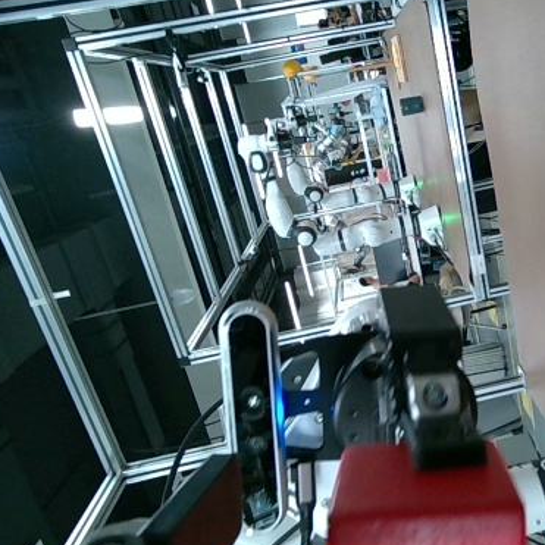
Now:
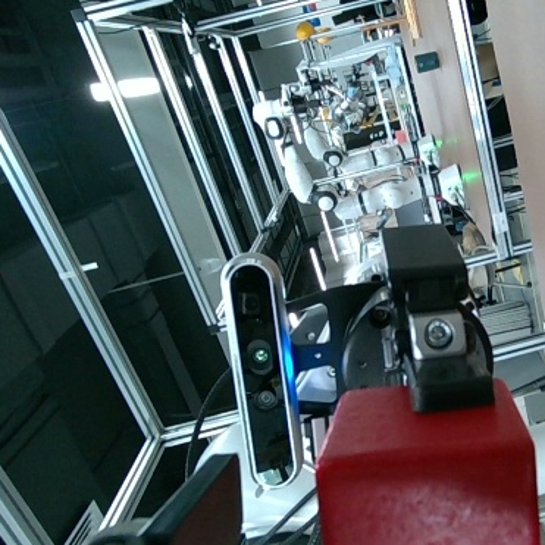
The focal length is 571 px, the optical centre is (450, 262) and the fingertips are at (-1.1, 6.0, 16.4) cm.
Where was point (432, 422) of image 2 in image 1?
[430, 481]
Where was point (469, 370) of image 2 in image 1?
[461, 431]
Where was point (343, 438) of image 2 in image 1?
[348, 494]
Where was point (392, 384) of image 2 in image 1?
[384, 436]
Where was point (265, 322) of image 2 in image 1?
[260, 370]
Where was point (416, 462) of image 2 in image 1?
[416, 518]
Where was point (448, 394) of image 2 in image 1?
[444, 454]
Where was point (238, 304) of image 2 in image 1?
[235, 352]
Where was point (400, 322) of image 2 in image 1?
[399, 381]
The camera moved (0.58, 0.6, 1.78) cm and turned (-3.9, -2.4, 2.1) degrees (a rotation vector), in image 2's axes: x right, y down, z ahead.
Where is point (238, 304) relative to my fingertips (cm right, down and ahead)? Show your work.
In image 1: (235, 352)
Lens distortion: small
Corrected for the turn = (235, 352) rotated by (3.9, 2.4, -2.1) degrees = (266, 319)
Shift in x = 266 - 238 = 28 px
Pixels from centre = 266 - 450 = -184 px
Depth = (focal length * move right - pixels from centre * move ahead) / shift = (571 * 0.58 - (-184) * 1.78) / 28 = (331.18 - (-327.52)) / 28 = 658.7 / 28 = 23.5 cm
Right of the camera = (x - centre x) * depth / focal length = (238 - 450) * 23.5 / 571 = -8.7 cm
Down from the camera = (y - centre y) * depth / focal length = (304 - 262) * 23.5 / 571 = 1.7 cm
Offset = (right, down, depth) - fingertips = (-8.7, 1.7, 23.5) - (-1.1, 6.0, 16.4) = (-7.6, -4.3, 7.1) cm
Between the fingers? no
